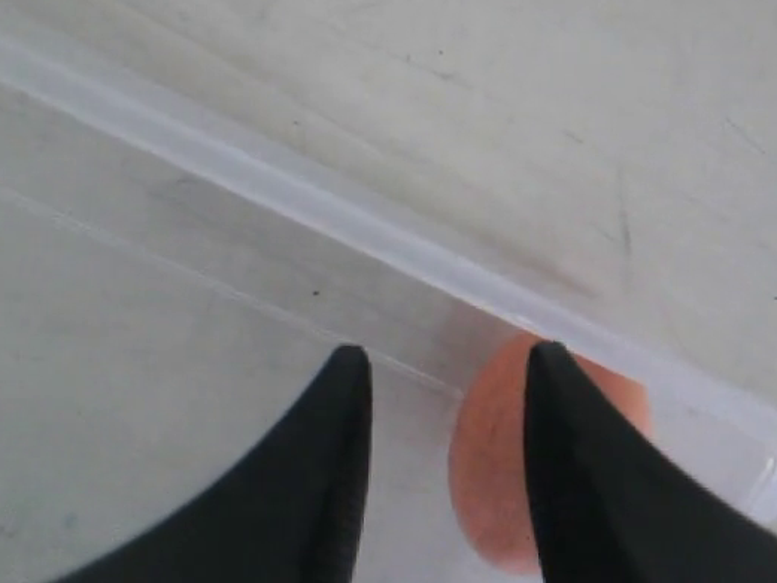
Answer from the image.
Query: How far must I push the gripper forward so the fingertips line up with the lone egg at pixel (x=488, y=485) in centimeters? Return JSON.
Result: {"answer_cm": 2.6}
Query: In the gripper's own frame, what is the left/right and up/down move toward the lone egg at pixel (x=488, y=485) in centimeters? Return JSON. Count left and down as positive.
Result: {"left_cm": -0.8, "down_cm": 4.2}
